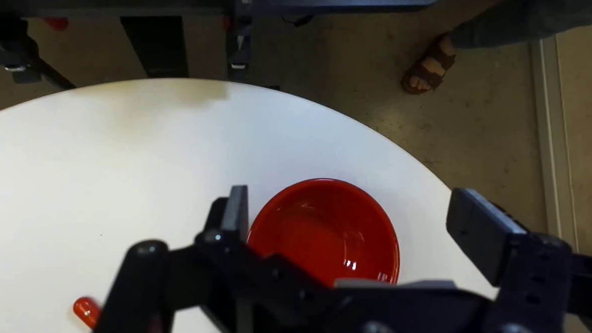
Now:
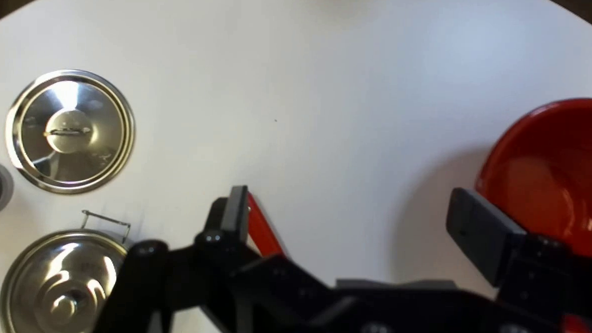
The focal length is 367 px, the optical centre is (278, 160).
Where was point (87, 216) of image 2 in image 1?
out of view
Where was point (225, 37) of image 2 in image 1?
[47, 179]
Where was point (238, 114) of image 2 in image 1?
[72, 238]
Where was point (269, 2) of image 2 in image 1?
[80, 143]
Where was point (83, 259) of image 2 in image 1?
out of view
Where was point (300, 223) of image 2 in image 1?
hidden
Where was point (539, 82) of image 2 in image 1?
[303, 160]
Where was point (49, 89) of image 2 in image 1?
out of view
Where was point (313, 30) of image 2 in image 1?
[121, 157]
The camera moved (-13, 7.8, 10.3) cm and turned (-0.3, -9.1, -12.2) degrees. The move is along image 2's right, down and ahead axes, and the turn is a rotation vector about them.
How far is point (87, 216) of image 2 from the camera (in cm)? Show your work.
Match in image 1: out of view, so can't triangulate
Estimated depth ≈ 30.2 cm
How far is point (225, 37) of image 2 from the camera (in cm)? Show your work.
Match in image 1: (47, 179)
Lens distortion: small
Corrected for the turn = (47, 179) rotated by (0.3, 9.1, 12.2) degrees = (122, 136)
Parallax in x = 122 - 225 = -103 px
Pixels from centre = 122 - 278 = -156 px
Depth = (focal length · move right - pixels from centre · move ahead) / parallax = (367 · (-13) - (-156) · 10.3) / (-103) = (-4771 - (-1606.8)) / (-103) = -3164.2 / (-103) = 30.7 cm
